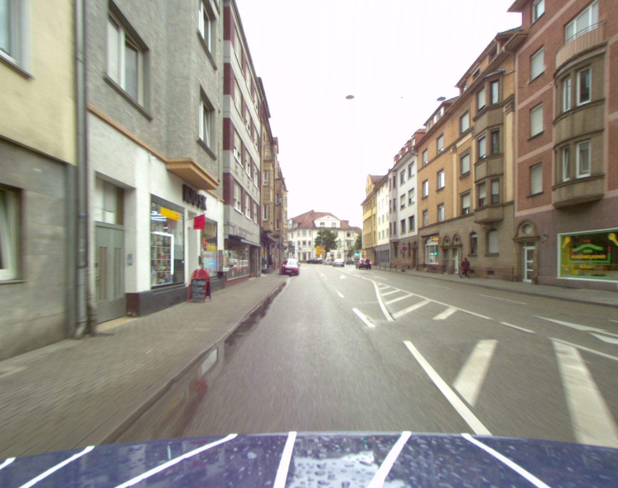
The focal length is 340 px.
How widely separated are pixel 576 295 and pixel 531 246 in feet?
19.6

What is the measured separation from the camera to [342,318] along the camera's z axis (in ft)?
31.6

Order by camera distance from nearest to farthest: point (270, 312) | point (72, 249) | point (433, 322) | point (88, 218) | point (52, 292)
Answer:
point (52, 292) → point (72, 249) → point (88, 218) → point (433, 322) → point (270, 312)

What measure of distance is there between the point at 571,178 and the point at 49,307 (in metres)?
21.1

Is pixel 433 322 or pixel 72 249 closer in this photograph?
pixel 72 249

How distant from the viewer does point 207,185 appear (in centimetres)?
1150

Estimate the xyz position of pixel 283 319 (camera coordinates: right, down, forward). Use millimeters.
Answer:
(-730, 2107, 9188)

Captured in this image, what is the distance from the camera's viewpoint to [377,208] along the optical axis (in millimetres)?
63519

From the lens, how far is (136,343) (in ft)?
20.4

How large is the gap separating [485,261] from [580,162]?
1018cm

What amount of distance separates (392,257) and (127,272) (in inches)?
1851

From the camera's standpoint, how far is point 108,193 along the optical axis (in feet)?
24.7

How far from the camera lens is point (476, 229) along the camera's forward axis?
86.8 ft

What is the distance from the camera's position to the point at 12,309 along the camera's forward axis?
4667 mm

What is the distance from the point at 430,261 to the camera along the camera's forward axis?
124ft

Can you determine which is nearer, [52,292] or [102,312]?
[52,292]

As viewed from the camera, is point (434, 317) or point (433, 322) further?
point (434, 317)

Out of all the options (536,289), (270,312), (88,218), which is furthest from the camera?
(536,289)

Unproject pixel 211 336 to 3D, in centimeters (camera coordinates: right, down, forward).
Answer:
(-212, 200, 708)

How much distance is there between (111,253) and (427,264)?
3495 cm

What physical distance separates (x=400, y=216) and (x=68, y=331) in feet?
148

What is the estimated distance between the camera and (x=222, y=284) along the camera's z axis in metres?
15.9

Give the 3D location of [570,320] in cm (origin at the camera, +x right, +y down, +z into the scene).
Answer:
(714, 212, 951)
